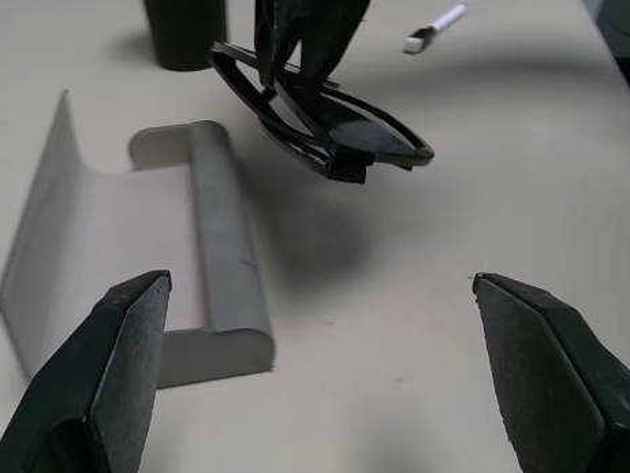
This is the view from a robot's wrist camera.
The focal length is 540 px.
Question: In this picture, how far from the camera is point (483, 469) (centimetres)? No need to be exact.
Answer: 17

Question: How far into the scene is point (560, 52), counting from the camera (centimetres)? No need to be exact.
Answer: 41

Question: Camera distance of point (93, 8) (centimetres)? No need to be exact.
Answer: 54

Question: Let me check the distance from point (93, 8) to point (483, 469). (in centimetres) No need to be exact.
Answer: 56

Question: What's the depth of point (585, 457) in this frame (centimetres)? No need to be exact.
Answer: 8

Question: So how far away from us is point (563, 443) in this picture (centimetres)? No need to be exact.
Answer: 8

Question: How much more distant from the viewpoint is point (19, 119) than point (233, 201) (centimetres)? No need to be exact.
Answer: 12

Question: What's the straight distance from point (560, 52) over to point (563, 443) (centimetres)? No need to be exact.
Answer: 39

